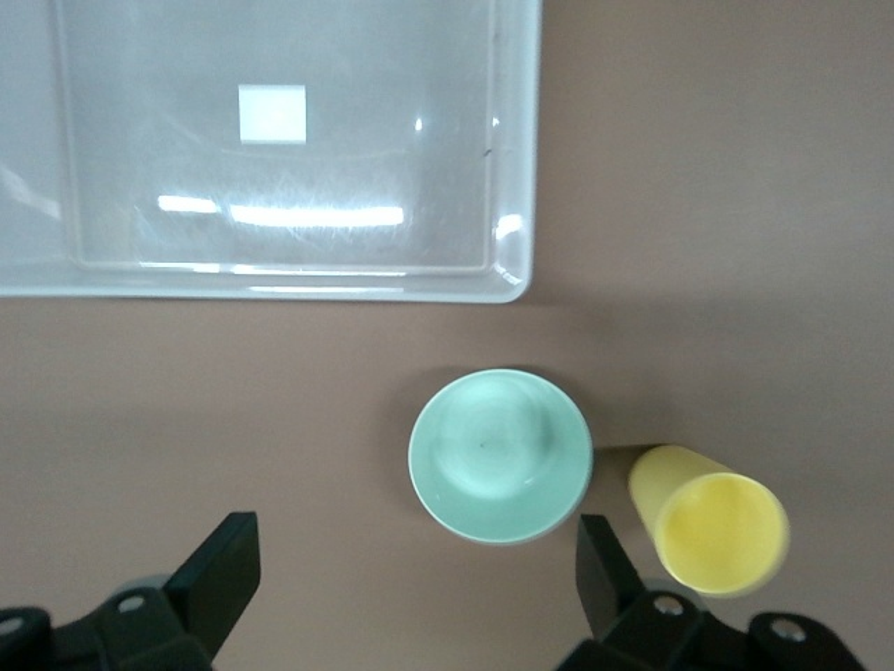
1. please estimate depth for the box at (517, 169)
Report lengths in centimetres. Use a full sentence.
The camera sees the box at (517, 169) at a depth of 30.5 centimetres.
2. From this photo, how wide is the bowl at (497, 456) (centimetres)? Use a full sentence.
The width of the bowl at (497, 456) is 12.2 centimetres.
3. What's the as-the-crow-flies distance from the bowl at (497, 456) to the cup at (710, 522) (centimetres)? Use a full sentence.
The segment joining the bowl at (497, 456) and the cup at (710, 522) has a length of 15.2 centimetres.
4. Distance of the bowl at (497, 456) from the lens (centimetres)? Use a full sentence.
The z-distance from the camera to the bowl at (497, 456) is 39.8 centimetres.
